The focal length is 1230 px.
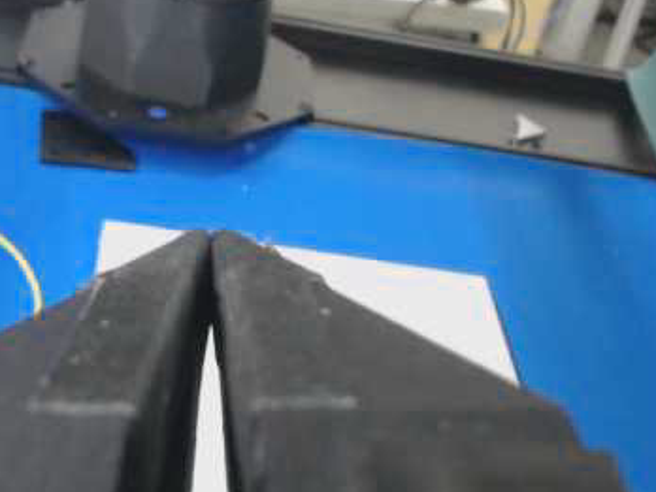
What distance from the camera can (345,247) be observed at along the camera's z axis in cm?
69.2

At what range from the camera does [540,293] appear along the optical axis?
69.4 centimetres

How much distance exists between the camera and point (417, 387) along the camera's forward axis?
0.282 feet

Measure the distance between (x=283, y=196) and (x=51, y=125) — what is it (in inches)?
5.79

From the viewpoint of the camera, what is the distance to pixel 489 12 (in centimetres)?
108.9

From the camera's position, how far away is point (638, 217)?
2.608ft

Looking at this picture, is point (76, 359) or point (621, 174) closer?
point (76, 359)

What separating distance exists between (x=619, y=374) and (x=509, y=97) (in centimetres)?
32.2

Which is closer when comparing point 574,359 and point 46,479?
point 46,479

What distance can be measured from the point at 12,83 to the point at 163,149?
115 millimetres

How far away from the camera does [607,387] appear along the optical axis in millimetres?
633

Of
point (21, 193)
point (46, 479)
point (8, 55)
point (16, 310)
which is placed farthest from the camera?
point (8, 55)

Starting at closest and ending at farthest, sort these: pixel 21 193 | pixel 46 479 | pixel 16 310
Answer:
pixel 46 479 < pixel 16 310 < pixel 21 193

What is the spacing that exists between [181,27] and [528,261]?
241mm

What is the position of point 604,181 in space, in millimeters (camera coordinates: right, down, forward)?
(181, -43, 827)

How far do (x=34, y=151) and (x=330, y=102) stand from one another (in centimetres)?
22.6

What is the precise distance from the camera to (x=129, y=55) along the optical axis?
2.313ft

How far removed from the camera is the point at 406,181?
0.773 m

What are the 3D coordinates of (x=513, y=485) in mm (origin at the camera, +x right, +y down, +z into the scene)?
(11, 14, 74)

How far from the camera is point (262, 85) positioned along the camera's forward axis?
785 mm

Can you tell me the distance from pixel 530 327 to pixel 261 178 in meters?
0.186

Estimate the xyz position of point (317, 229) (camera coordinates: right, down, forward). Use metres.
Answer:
(-0.006, -0.010, 0.702)

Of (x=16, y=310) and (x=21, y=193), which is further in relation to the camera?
(x=21, y=193)
